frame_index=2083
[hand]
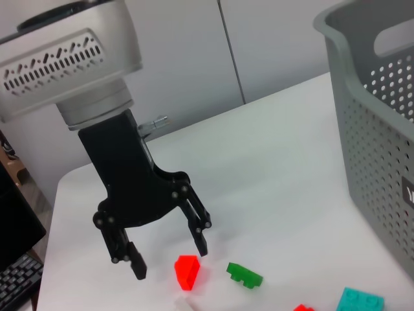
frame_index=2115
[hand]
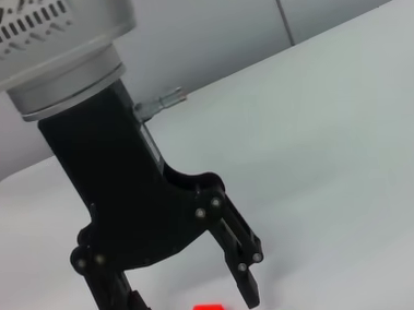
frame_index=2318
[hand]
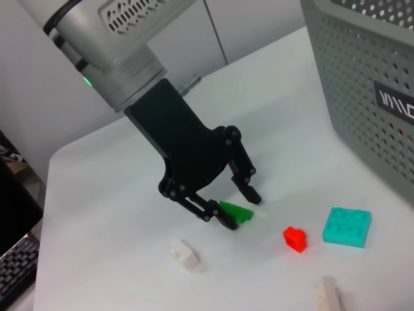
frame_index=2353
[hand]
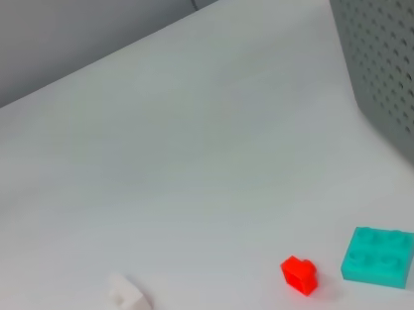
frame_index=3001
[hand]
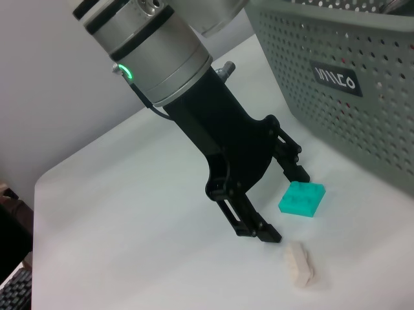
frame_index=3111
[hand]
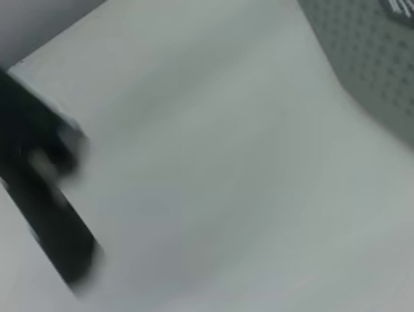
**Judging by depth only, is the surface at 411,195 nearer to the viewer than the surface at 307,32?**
yep

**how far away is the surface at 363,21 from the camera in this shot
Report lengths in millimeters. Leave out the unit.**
372

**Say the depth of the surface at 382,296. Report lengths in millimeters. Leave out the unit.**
377

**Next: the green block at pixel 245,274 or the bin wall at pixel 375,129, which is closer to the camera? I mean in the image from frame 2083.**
bin wall

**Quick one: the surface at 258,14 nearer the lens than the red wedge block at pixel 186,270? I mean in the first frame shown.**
nope

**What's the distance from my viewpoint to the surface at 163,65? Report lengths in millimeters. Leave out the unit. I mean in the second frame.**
672

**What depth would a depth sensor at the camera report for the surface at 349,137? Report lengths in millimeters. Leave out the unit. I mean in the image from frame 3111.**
462

